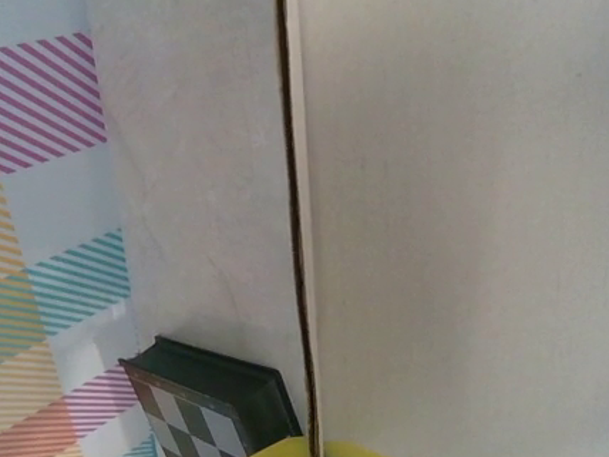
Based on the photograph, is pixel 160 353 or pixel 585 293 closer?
pixel 585 293

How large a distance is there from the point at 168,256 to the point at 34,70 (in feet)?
0.524

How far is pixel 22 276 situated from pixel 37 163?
101 mm

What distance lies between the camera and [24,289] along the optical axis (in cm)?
46.3

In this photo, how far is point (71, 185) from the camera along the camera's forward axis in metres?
0.446

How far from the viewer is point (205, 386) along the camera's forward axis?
41.3 centimetres

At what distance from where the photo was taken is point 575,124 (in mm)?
171

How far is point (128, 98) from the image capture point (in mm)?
384

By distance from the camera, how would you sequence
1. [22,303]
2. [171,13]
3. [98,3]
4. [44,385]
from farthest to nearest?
[44,385], [22,303], [98,3], [171,13]

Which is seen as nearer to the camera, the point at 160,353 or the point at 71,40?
the point at 71,40

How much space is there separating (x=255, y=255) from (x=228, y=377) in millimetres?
115

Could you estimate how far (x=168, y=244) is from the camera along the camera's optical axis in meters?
0.432

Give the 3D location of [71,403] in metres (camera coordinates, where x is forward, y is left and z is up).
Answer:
(0.576, 0.243, -0.183)

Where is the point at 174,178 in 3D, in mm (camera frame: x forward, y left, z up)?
(386, 89, 34)

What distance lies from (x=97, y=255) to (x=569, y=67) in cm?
43.2

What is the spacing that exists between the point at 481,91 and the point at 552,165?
0.107ft

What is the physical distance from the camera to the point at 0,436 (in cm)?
52.4

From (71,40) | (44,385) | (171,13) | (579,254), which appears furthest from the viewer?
(44,385)

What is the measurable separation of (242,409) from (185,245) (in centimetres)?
12.5

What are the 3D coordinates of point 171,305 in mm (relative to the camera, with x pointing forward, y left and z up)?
(476, 113, -66)

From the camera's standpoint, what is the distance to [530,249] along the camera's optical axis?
0.616 ft

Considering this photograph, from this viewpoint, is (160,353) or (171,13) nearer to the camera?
(171,13)

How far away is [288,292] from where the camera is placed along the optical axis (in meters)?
0.348
